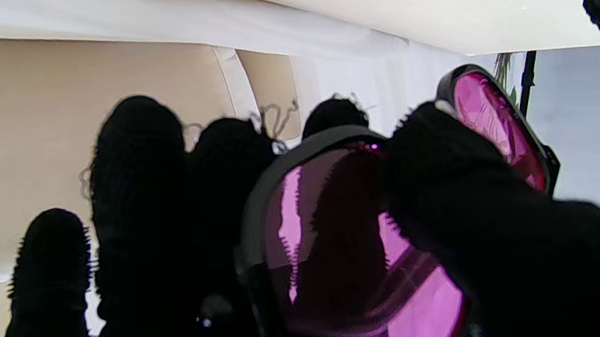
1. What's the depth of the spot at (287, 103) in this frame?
21.8 inches
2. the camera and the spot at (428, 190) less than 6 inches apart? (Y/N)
Y
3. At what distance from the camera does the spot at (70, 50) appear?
14.4 inches
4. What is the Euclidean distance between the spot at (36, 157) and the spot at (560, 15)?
26.2 inches
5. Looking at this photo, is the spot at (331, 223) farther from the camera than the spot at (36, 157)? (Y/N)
N
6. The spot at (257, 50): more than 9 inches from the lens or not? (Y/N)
Y
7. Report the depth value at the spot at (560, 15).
22.9 inches
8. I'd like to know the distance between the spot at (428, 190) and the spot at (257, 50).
18.5 inches
